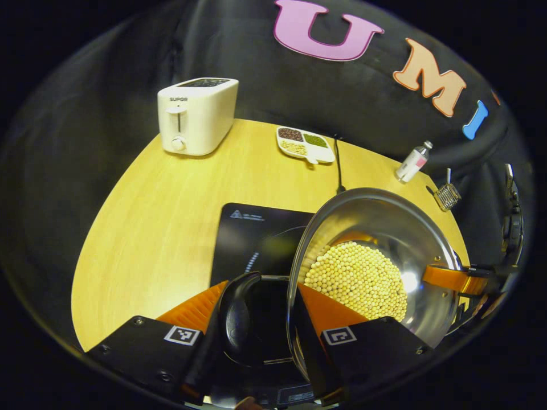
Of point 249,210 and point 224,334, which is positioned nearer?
point 224,334

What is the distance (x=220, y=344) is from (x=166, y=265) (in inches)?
7.20

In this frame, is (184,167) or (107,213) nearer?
(107,213)

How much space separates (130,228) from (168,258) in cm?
9.2

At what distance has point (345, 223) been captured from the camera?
0.188 metres

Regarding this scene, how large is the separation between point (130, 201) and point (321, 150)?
0.463 meters

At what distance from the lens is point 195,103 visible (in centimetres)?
24.8

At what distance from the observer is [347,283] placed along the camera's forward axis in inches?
6.64

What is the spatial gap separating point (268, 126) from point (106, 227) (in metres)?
0.514

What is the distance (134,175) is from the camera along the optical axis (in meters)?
0.284

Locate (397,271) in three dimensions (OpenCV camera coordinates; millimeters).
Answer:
(172, 101, 193)

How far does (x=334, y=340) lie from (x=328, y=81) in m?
0.632

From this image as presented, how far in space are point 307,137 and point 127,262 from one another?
539mm

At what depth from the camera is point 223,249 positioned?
19.4 centimetres

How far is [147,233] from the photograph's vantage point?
22.3 cm

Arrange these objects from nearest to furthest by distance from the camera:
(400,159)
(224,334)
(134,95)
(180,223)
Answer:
(224,334) < (180,223) < (134,95) < (400,159)

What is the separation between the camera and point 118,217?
0.222m

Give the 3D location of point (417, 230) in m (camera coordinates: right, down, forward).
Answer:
(0.192, 0.036, 0.185)

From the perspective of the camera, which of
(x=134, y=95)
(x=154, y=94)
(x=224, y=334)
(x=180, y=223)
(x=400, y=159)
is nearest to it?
(x=224, y=334)

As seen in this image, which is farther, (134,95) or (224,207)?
(134,95)

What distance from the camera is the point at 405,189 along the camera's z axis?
19.51 inches

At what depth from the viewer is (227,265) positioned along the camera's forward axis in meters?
0.183

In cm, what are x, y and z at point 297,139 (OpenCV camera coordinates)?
(6.6, -20.2, 46.7)
